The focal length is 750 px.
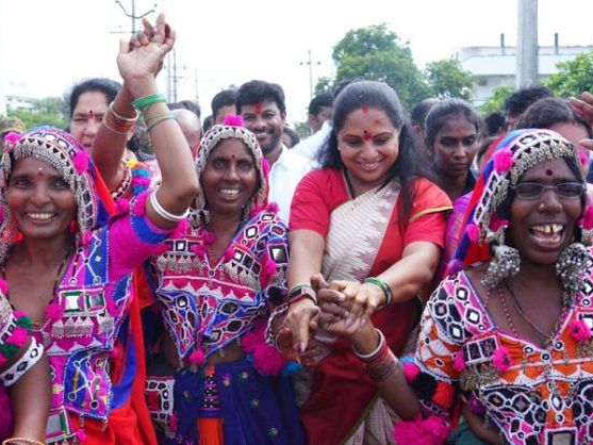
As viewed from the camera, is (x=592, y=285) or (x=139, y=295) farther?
(x=139, y=295)

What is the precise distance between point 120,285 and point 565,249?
5.93 feet

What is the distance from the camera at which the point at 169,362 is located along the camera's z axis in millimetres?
3623

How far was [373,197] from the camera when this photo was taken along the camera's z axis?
3.61 metres

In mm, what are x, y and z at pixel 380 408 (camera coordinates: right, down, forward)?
(399, 882, 3572)

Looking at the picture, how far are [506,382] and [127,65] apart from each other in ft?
6.42

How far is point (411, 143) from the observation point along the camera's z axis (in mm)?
3731

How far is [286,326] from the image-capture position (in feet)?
9.88

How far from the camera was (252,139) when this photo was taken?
12.1 ft

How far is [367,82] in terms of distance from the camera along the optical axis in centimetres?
372

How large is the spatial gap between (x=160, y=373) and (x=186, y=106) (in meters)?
5.60

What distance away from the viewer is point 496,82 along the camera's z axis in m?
60.2

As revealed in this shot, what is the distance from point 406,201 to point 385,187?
146 millimetres

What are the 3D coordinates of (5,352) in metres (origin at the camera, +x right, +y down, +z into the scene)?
(-1.07, 0.48, 2.81)

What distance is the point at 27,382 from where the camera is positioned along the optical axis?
289 centimetres

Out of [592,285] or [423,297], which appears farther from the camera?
[423,297]

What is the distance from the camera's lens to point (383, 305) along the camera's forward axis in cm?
304

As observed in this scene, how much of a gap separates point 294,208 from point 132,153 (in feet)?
5.13

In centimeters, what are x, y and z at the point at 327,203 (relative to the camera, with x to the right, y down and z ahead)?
(15, -9, 364)

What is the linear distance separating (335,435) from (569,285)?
139 centimetres

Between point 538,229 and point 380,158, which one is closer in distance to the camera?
point 538,229
